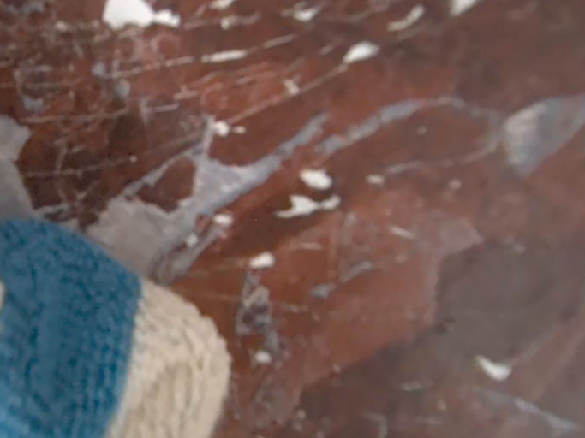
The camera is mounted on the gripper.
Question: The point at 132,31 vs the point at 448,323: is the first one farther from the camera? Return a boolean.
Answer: False

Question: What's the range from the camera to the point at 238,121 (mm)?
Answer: Roughly 77 millimeters.

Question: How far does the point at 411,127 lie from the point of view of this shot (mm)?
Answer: 80 millimeters.

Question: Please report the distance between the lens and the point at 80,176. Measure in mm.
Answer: Looks like 77 millimeters.

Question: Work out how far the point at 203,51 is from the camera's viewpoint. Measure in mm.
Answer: Estimated at 73 millimeters.

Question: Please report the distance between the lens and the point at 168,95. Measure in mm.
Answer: 74 millimeters.

